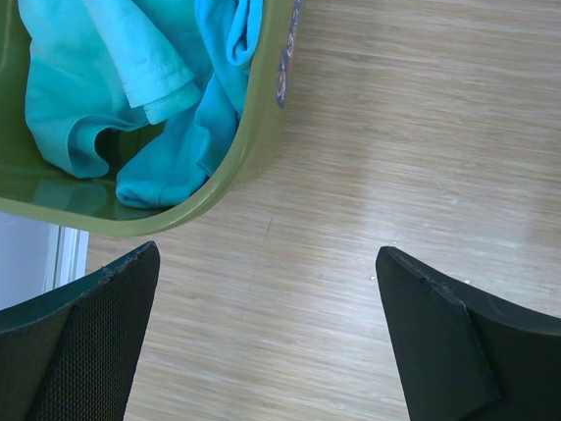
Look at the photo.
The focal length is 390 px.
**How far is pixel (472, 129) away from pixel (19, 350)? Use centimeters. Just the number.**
34.4

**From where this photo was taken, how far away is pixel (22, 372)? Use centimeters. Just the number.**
6.7

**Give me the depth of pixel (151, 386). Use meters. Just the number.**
0.392

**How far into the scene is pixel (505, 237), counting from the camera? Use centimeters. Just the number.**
32.8

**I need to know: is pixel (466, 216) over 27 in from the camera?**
nope

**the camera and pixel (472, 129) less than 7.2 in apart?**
nope

